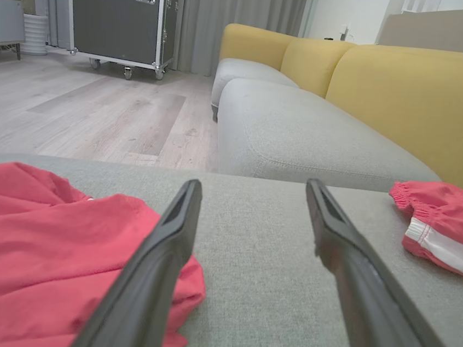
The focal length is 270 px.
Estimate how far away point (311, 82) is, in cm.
178.8
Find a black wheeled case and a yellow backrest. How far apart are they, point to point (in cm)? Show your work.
Black wheeled case: at (120, 7), depth: about 205.3 cm
Yellow backrest: at (449, 105), depth: about 77.2 cm
Gap in the image plane: about 193.3 cm
Depth gap = 205.3 - 77.2 = 128.1 cm
Total distance = sqrt(gap in the image plane^2 + depth gap^2) = sqrt(193.3^2 + 128.1^2) = 231.9 cm
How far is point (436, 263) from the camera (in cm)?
26.3
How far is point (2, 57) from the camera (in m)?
2.147
